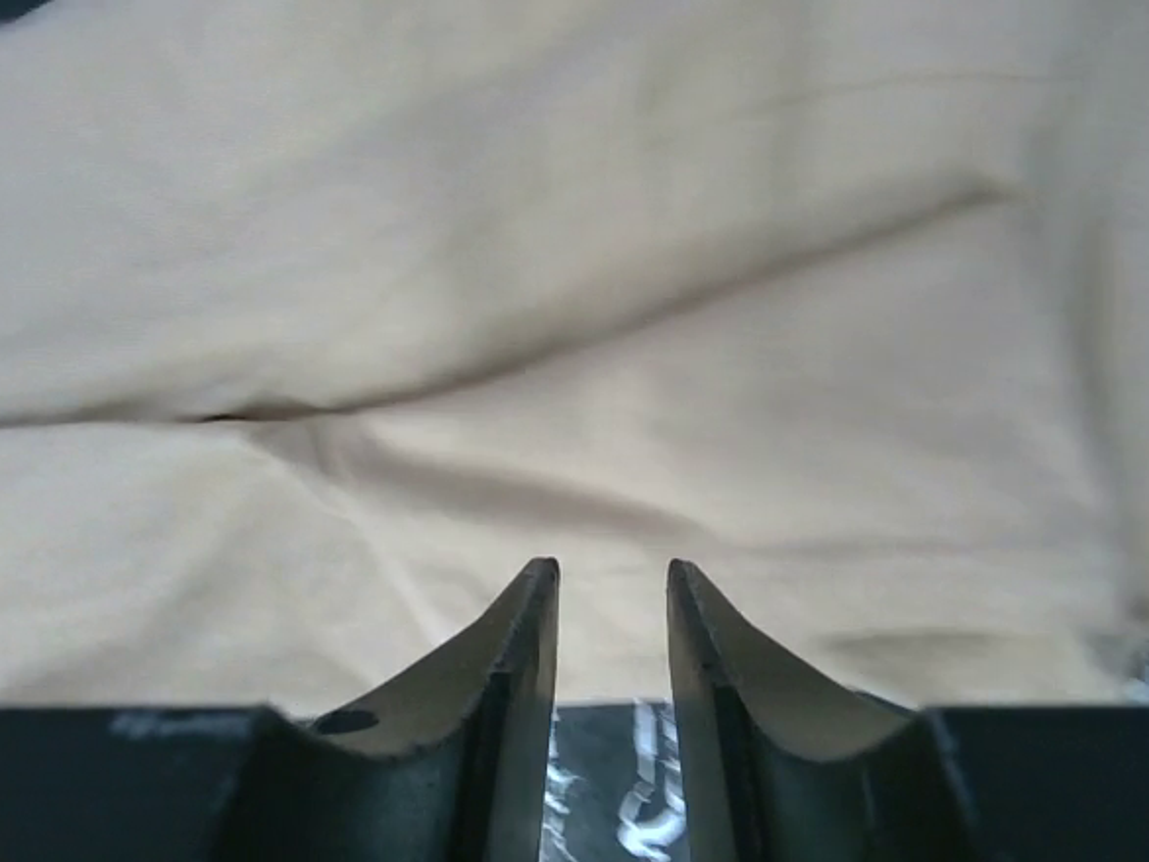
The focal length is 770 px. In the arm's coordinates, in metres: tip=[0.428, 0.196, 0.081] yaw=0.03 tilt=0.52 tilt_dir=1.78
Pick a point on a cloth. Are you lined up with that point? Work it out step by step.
Cloth: at (797, 294)
Spot straight below the gripper: (639, 459)
Error right in the picture ≈ 0.040 m
Error up in the picture ≈ 0.046 m
Picture right, in the arm's axes = (cos(yaw), sin(yaw)) = (cos(0.03), sin(0.03)) = (1.000, 0.030)
Picture up, in the arm's axes = (-sin(yaw), cos(yaw)) = (-0.030, 1.000)
Move = error right * picture right + error up * picture up = 0.040 * (1.000, 0.030) + 0.046 * (-0.030, 1.000) = (0.039, 0.047) m
New position = tip + move = (0.428, 0.196) + (0.039, 0.047) = (0.467, 0.243) m
Length of the move = sqrt(0.039^2 + 0.047^2) = 0.061 m
Lined up (within 0.02 m)? 0.061 >= 0.02, so no
